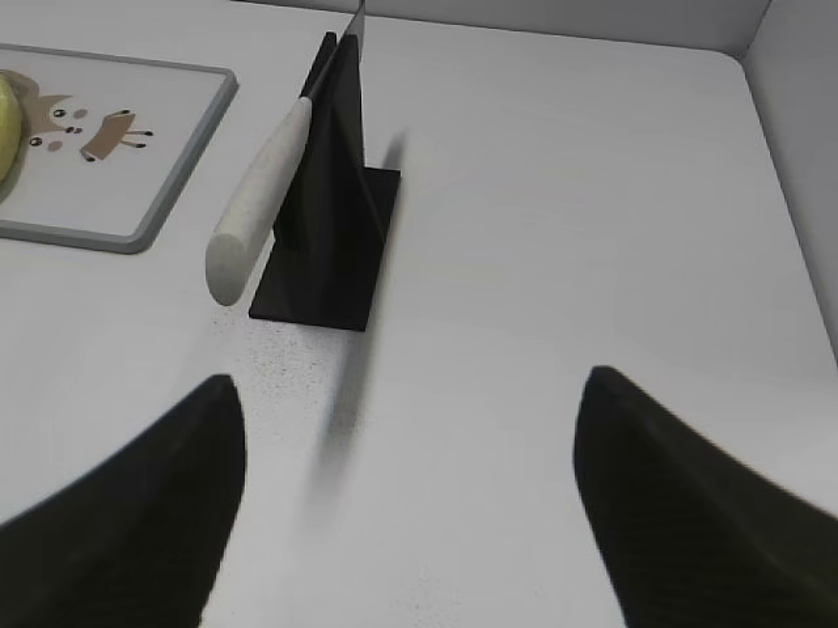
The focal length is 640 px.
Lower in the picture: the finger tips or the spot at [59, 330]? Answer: The finger tips are lower in the picture.
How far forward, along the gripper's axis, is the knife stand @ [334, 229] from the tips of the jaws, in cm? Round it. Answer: About 30 cm, forward only.
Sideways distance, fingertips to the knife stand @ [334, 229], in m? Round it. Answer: I'd say 0.05 m to the left.
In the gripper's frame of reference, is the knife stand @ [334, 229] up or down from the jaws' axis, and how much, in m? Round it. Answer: Move the gripper 0.06 m down.
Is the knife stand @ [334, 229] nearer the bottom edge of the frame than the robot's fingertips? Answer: No.
